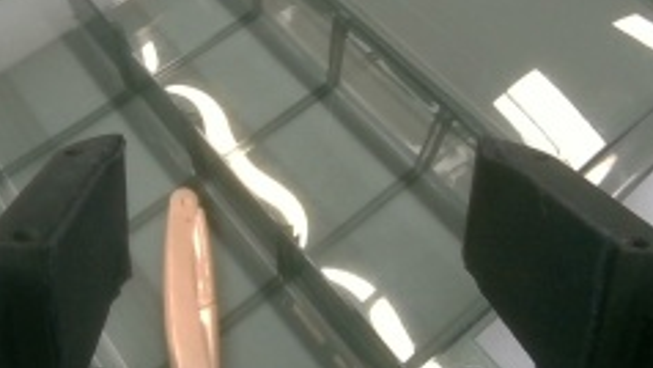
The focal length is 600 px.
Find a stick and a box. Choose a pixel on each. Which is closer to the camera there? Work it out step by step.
Stick: pixel (193, 333), depth ~ 18.6 cm
Box: pixel (4, 64), depth ~ 25.2 cm
Depths: 18.6 < 25.2
Closer: stick
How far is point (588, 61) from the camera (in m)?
0.236
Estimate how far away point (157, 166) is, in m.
0.225
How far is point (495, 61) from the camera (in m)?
0.239
